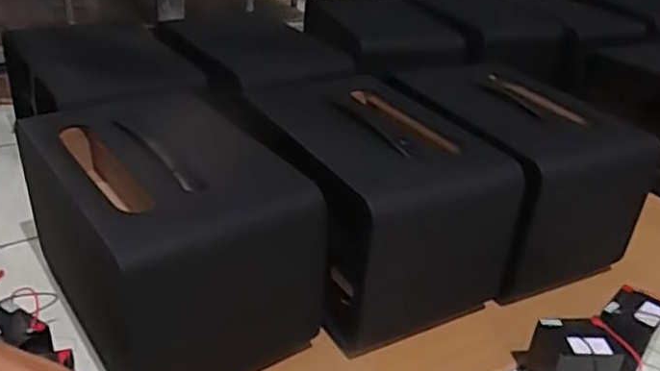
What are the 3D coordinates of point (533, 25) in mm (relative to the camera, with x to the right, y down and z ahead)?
(526, -414, 1628)

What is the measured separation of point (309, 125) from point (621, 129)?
0.490 meters

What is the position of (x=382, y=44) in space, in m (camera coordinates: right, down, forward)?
(0.114, -0.307, 1.363)

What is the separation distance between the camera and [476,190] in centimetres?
83.2

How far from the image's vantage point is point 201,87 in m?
1.120

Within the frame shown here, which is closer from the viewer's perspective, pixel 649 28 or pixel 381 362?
pixel 381 362

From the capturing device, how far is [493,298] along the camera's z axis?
0.989 metres

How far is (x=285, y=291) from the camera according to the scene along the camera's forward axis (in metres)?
0.807

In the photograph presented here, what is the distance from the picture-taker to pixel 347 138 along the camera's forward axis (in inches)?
39.44

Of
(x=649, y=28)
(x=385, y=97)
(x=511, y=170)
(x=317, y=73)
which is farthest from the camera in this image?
(x=649, y=28)

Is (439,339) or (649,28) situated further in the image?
(649,28)

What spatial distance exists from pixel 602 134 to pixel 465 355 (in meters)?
0.416

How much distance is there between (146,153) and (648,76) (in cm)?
105.9

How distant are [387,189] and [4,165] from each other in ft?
2.815

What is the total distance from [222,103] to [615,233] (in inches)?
27.16

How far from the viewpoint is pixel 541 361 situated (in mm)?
861

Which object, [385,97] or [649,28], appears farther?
[649,28]

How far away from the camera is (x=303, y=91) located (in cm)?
117.1

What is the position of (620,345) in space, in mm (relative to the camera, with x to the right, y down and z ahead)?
(373, 206, 806)

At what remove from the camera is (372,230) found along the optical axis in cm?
80.9

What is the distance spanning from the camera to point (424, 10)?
151.5 cm

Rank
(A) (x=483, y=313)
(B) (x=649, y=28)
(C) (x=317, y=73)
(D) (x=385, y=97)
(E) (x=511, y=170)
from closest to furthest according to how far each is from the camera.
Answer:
(E) (x=511, y=170), (A) (x=483, y=313), (D) (x=385, y=97), (C) (x=317, y=73), (B) (x=649, y=28)

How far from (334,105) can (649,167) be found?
0.514 meters
